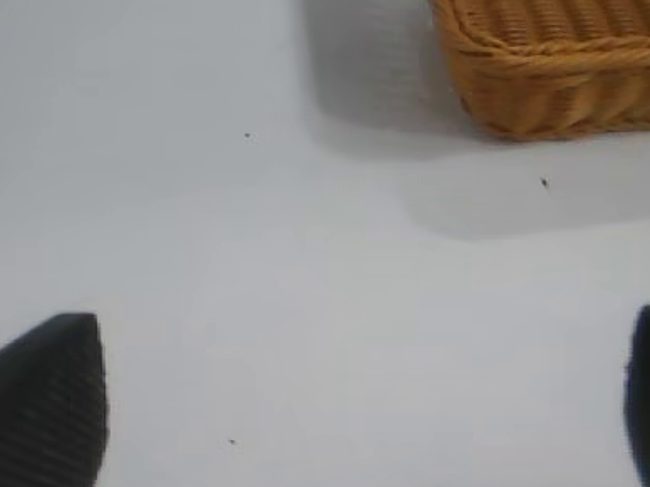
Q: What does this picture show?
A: A white surface with a few dark specks, part of a brown woven basket at the top right, and dark gripper fingers at the left and right edges.
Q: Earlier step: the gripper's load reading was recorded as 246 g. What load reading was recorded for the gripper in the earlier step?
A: 246 g
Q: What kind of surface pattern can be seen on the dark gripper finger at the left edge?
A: Fine parallel ridges
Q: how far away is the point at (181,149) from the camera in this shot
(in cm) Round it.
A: 43 cm
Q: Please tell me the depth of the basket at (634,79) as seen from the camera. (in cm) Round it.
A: 37 cm
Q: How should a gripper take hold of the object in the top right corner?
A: Gently, by its rim
